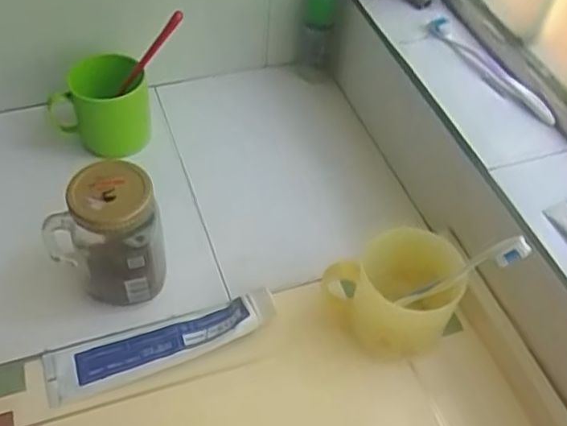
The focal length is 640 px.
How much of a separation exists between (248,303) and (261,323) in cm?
2.3

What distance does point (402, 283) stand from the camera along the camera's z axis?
59.5 centimetres

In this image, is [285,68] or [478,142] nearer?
[478,142]

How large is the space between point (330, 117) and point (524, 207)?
41.2 cm

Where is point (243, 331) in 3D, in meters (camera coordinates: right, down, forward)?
(-0.038, 0.110, 0.599)

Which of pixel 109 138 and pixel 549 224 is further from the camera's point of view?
pixel 109 138

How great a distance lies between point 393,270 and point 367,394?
5.06 inches

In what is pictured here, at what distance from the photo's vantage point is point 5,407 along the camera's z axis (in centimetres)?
55.8

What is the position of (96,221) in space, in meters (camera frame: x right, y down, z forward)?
(-0.158, 0.007, 0.538)

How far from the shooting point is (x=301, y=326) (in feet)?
2.022

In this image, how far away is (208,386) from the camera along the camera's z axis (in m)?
0.590

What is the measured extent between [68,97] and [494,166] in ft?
1.522

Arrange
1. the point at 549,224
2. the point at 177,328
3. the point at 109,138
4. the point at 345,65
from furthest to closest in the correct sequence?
the point at 345,65, the point at 109,138, the point at 177,328, the point at 549,224

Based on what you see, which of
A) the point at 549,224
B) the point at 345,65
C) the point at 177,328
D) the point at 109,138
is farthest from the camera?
the point at 345,65

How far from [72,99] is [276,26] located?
0.294 m

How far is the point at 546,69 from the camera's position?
0.657m

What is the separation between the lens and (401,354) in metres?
0.586

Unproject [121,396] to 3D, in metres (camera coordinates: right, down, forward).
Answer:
(-0.145, 0.164, 0.572)

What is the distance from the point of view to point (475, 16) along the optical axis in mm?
733

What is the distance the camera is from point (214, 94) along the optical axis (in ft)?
2.938

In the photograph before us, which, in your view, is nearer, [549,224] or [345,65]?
[549,224]

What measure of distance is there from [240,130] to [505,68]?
0.389 metres

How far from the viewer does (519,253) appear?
0.512 meters
